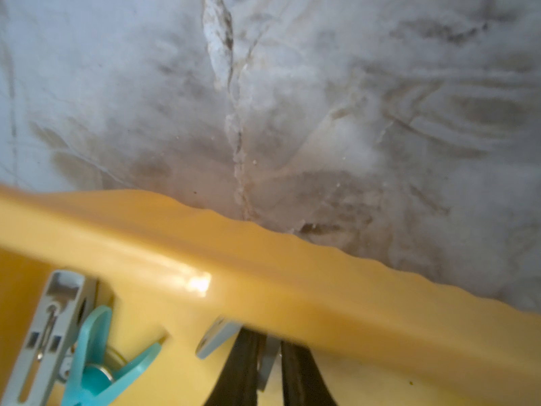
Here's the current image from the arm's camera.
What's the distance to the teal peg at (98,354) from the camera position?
99mm

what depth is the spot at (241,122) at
88mm

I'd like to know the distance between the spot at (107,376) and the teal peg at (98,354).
9mm

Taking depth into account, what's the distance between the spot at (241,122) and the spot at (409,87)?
64mm

